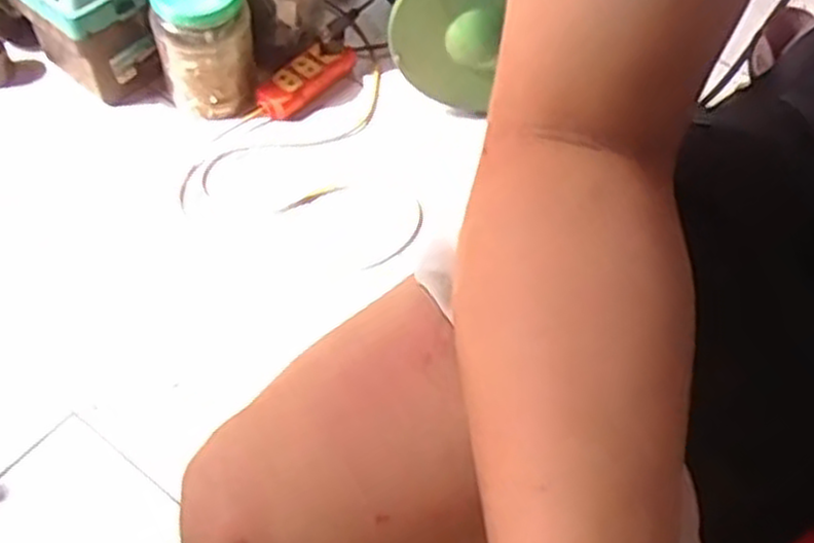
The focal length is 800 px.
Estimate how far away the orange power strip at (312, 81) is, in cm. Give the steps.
Opposite edges: (262, 114), (349, 47)
Actual size ≈ 15.5 cm
Size in the image = √((349 - 262)² + (114 - 47)²) = 110 px
Depth = focal length × actual size / size in the image = 800 × 15.5 / 110 = 112.7 cm
